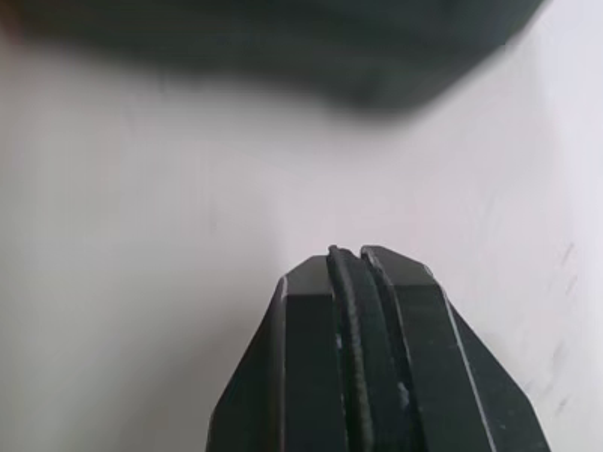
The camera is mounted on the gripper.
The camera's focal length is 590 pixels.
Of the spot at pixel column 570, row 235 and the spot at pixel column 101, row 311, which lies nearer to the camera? The spot at pixel column 101, row 311
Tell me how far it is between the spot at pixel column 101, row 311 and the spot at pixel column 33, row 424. 0.020 m
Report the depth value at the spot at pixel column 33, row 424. 0.096 m
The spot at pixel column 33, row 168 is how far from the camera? 0.105 m
